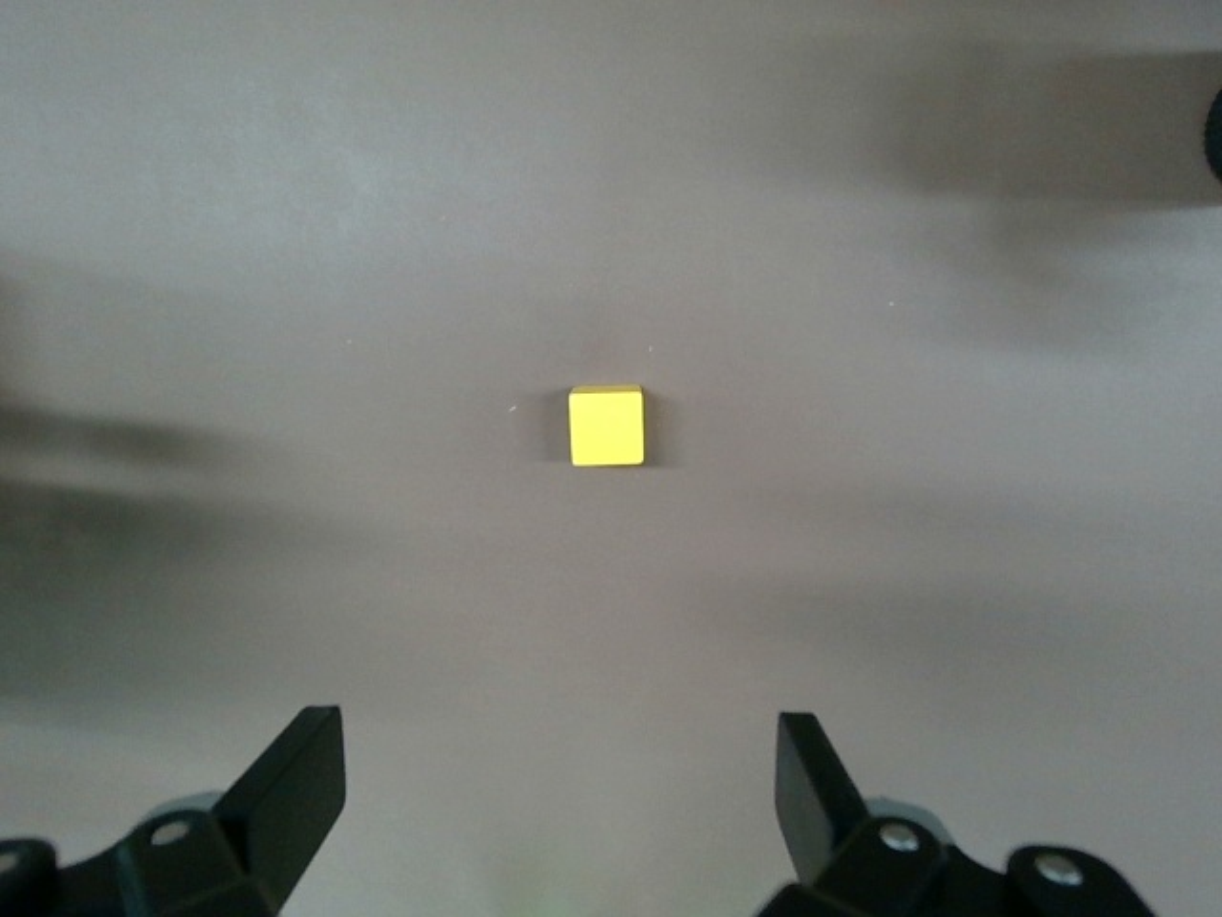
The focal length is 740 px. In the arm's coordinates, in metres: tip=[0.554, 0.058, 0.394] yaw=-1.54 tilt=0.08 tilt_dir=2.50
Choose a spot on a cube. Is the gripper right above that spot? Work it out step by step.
Cube: at (608, 426)
Where the gripper would land: (621, 456)
Offset right in the image ≈ -0.008 m
Offset up in the image ≈ 0.020 m
Image right, in the arm's axes = (cos(yaw), sin(yaw)) = (cos(-1.54), sin(-1.54)) = (0.031, -1.000)
Image up, in the arm's axes = (-sin(yaw), cos(yaw)) = (1.000, 0.031)
Move = offset right * image right + offset up * image up = -0.008 * (0.031, -1.000) + 0.020 * (1.000, 0.031) = (0.020, 0.009) m
New position = tip + move = (0.554, 0.058) + (0.020, 0.009) = (0.574, 0.067) m
Distance to move = sqrt(0.020^2 + 0.009^2) = 0.022 m
Lined up (within 0.02 m)? 0.022 >= 0.02, so no
